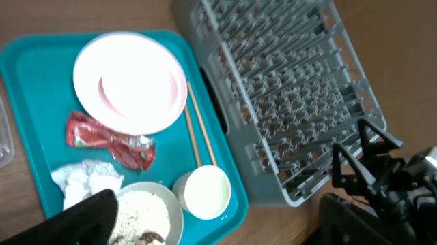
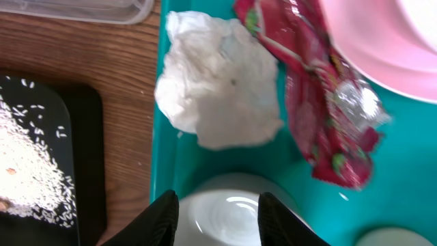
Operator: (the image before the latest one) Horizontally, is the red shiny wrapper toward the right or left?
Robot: left
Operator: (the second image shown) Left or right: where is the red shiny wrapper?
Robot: right
